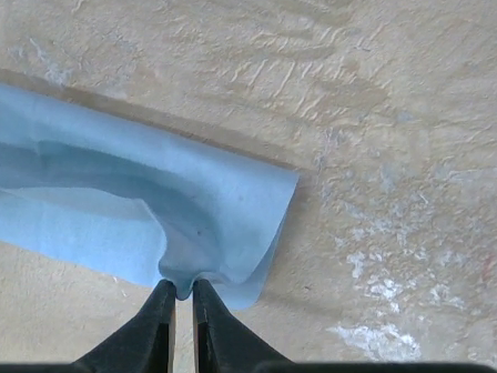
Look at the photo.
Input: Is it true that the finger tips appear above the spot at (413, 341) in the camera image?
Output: Yes.
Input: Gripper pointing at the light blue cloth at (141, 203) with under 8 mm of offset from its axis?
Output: No.
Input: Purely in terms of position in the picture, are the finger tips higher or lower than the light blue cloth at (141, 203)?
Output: Lower.
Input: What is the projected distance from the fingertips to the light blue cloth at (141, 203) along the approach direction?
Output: ~0.028 m.
